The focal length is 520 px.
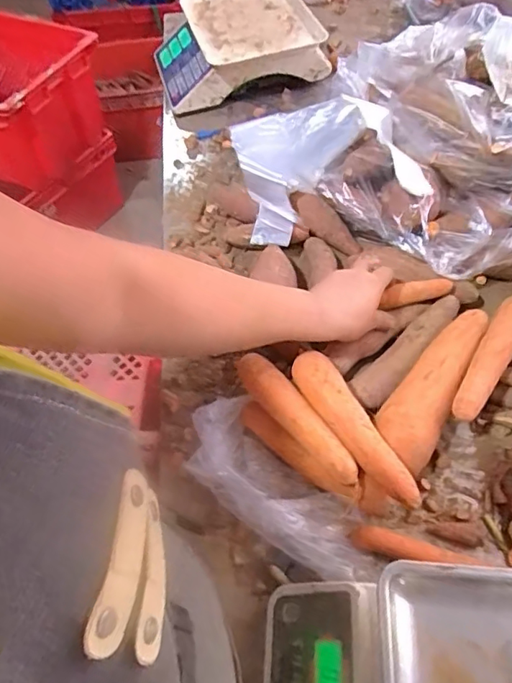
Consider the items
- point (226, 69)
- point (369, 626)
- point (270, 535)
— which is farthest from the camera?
point (226, 69)

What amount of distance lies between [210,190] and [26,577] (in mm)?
703

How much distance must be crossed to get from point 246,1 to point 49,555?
104.3cm

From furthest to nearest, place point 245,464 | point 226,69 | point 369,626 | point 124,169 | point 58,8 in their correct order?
point 58,8 → point 124,169 → point 226,69 → point 245,464 → point 369,626

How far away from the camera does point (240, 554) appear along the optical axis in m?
0.520

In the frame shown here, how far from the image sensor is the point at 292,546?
1.583ft

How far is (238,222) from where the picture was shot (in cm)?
75.1

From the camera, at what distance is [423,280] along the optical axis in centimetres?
62.3

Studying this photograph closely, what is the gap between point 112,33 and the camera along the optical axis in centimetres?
213.0

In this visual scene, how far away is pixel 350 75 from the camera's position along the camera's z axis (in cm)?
72.3

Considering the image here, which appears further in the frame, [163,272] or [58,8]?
[58,8]

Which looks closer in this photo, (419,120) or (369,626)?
(369,626)

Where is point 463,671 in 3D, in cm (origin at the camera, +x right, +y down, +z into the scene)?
(14.0, 22.1, 36.9)

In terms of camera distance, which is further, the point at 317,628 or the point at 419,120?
the point at 419,120

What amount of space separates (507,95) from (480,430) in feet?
1.360

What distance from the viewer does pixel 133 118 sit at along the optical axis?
74.32 inches

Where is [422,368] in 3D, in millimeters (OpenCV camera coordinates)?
(175, 27, 551)

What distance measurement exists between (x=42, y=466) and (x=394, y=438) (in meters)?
0.387

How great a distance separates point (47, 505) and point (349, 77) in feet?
2.355

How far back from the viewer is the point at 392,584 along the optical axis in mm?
388

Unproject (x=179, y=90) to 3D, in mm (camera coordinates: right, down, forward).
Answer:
(-139, -457, 917)

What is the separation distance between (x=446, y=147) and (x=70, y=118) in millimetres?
1310

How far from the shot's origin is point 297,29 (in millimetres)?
901
